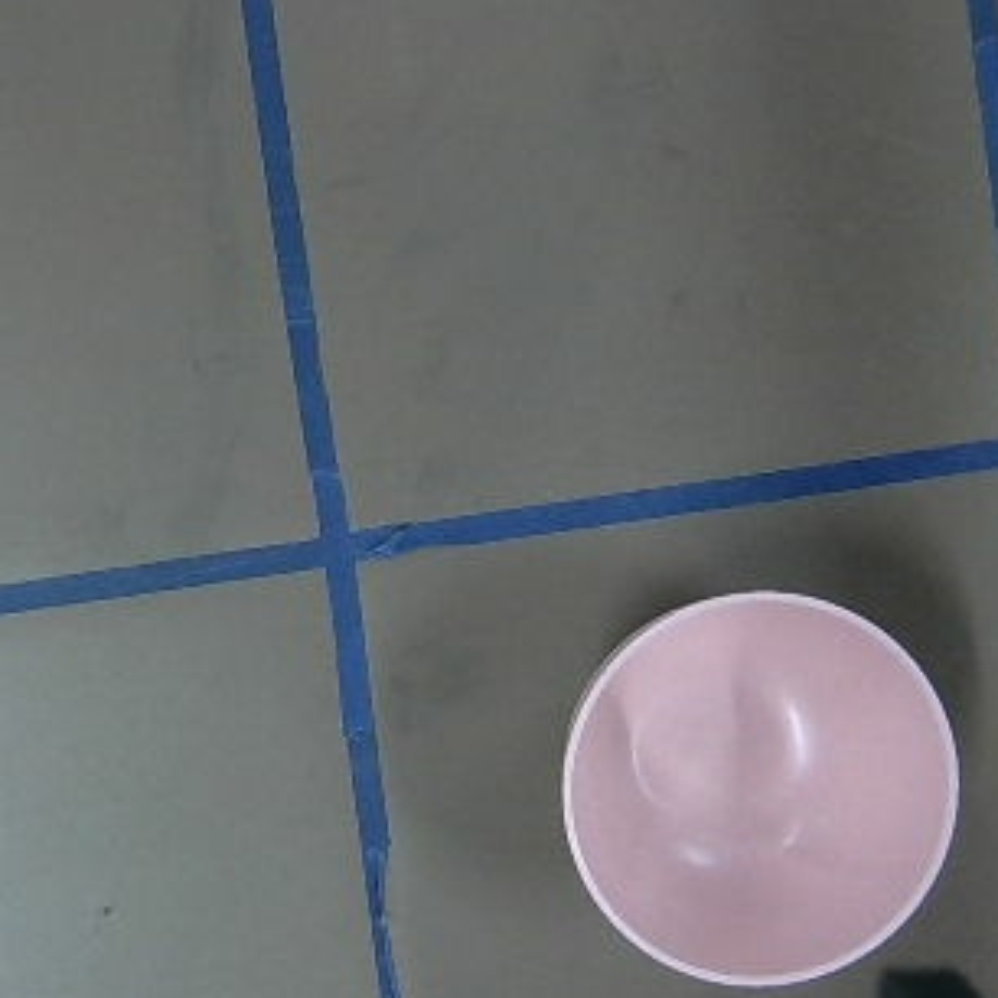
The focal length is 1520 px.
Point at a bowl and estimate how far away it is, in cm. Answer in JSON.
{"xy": [761, 774], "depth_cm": 50.4}
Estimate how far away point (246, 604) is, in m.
0.504
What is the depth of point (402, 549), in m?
0.503
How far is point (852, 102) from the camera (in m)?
0.496
